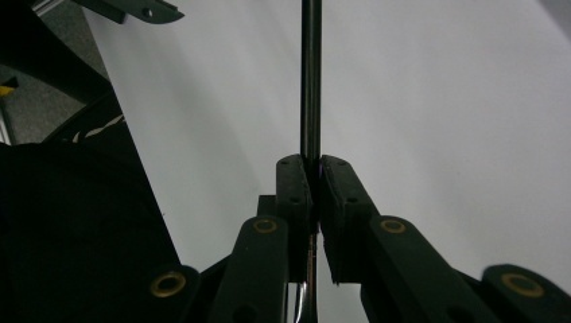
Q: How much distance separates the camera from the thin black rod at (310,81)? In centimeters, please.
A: ~8.9 cm
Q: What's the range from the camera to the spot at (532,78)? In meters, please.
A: ~0.184 m
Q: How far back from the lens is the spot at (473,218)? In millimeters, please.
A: ~181 mm
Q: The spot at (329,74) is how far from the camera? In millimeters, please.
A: ~208 mm
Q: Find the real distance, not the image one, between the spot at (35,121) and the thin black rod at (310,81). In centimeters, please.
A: ~129.5 cm
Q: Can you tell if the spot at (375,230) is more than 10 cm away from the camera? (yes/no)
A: No
